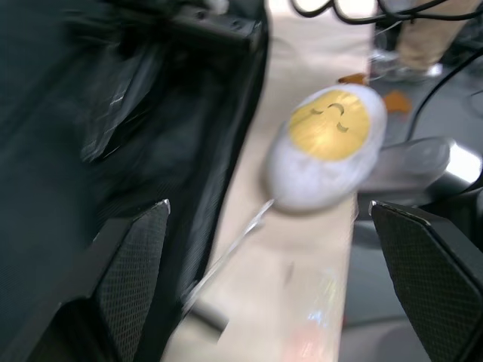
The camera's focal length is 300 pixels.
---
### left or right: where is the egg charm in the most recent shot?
right

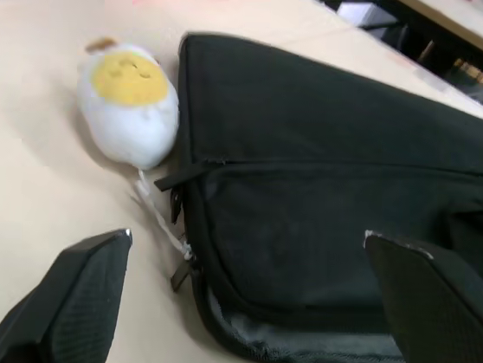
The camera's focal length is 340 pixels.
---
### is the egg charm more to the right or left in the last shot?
left

